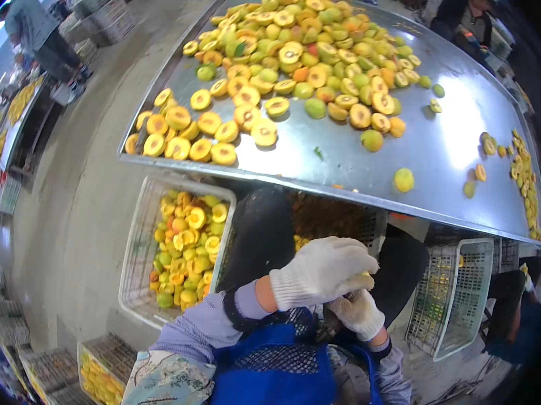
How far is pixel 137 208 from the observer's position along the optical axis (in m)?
0.613

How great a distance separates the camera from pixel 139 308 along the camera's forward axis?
1.893 feet

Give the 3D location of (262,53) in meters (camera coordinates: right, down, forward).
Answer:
(-0.014, -0.436, 0.494)

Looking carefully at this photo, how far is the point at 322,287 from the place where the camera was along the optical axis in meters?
0.231

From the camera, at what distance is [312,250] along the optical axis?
0.264m

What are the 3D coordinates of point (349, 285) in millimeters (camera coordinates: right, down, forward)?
(103, 107, 239)

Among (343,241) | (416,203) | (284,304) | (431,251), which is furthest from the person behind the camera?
(431,251)

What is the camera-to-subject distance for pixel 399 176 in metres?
0.454

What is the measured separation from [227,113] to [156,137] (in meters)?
0.206

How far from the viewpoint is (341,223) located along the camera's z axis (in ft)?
2.479

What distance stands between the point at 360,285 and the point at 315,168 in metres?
0.320

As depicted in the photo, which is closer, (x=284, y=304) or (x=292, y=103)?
(x=284, y=304)

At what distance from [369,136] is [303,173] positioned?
0.667 feet

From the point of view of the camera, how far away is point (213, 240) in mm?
702

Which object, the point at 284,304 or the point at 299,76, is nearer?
the point at 284,304

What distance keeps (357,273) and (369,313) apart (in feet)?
0.287

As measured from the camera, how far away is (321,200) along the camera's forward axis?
0.755m

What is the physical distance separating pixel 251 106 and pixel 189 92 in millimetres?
247

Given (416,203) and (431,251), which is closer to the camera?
(416,203)

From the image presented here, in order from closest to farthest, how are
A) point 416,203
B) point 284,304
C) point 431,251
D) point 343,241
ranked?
point 284,304
point 343,241
point 416,203
point 431,251

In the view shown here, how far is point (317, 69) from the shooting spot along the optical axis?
1.626 ft

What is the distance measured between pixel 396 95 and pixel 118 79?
1801 millimetres

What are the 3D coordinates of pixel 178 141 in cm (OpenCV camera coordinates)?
(-23.1, -15.3, 47.4)
